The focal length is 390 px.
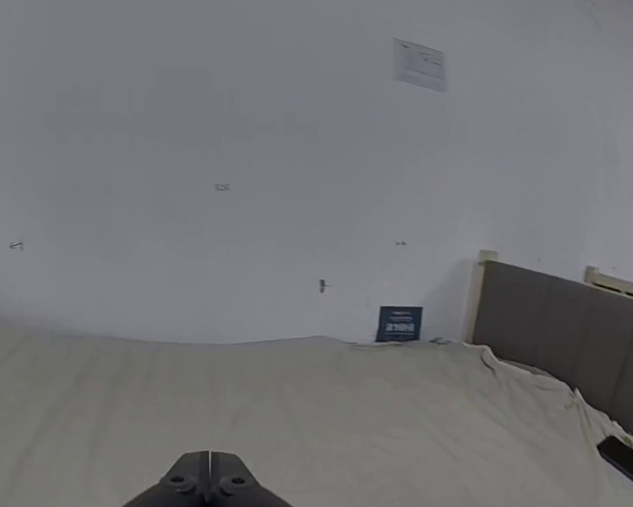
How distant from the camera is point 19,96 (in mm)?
884

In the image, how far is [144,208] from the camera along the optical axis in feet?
3.46

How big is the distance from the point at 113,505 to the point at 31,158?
1.02 metres

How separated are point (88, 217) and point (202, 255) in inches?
14.46

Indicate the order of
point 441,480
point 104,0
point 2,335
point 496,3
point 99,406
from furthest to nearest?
point 496,3 → point 104,0 → point 2,335 → point 99,406 → point 441,480

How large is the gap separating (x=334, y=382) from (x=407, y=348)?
0.41 metres

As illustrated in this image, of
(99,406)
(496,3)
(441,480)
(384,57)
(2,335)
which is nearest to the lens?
(441,480)

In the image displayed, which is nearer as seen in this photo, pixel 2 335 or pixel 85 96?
pixel 2 335

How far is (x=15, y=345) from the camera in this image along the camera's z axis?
0.78m

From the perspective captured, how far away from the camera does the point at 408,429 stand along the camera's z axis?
2.350 feet

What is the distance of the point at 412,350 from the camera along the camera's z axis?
1.20m

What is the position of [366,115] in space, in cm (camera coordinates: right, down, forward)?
(18.0, -45.0, 124.4)

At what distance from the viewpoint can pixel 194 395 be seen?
0.74m

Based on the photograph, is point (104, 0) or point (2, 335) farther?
point (104, 0)

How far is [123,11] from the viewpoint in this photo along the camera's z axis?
95.9 centimetres

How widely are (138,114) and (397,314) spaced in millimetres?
1073

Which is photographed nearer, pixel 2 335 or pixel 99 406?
pixel 99 406

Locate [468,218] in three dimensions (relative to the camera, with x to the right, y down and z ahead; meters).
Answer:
(0.573, -0.133, 1.410)

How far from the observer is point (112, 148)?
1.00 meters

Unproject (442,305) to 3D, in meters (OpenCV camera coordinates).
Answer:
(0.476, 0.183, 1.416)

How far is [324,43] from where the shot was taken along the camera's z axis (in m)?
1.17

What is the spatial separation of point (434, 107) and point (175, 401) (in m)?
1.25

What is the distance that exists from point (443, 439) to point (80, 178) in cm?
115.2
